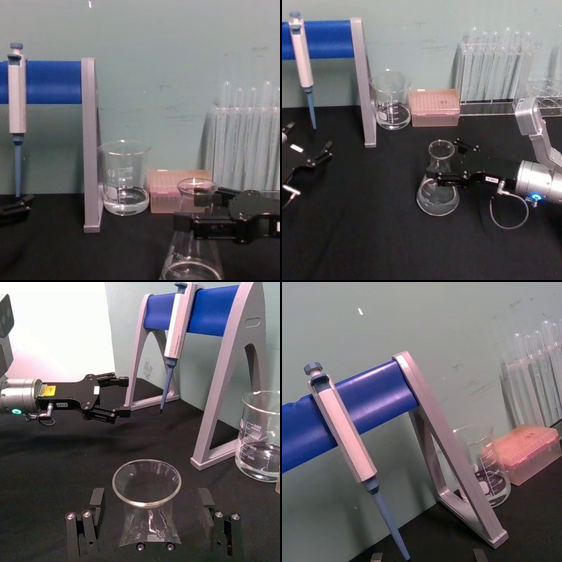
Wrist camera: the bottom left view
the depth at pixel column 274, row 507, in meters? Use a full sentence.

Relative to the camera, pixel column 274, row 507 sits at a depth of 0.302 m.

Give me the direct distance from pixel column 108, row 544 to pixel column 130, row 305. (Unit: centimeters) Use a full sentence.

Going straight from pixel column 108, row 544 to pixel column 130, row 305 covers 75.9 cm.

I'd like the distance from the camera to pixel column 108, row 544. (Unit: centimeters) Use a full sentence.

The range from the camera to pixel column 108, row 544 is 26.8 cm.

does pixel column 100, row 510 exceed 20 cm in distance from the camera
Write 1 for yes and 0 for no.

0

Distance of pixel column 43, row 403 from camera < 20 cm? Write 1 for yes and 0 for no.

0

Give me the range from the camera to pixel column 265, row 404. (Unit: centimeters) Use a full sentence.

The distance between the lens and pixel column 265, row 404 is 36.9 cm.

